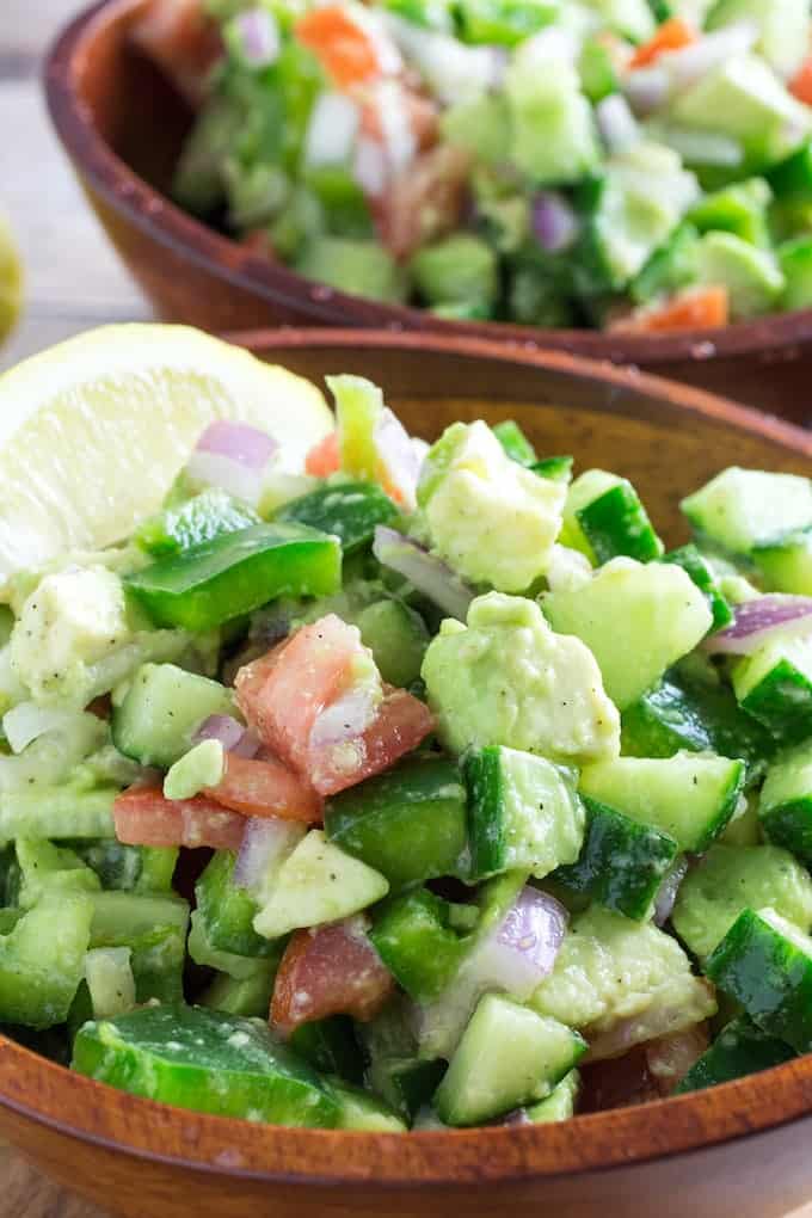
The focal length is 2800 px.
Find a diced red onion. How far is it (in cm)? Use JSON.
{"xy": [522, 945], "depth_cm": 33.0}
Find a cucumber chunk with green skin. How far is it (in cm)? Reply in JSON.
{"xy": [203, 1064], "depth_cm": 31.7}
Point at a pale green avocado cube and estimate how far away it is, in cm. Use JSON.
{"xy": [518, 684], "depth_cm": 34.1}
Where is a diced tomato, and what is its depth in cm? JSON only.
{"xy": [300, 687], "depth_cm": 34.0}
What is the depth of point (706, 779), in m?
0.34
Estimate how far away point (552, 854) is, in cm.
33.5
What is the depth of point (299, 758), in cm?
33.9
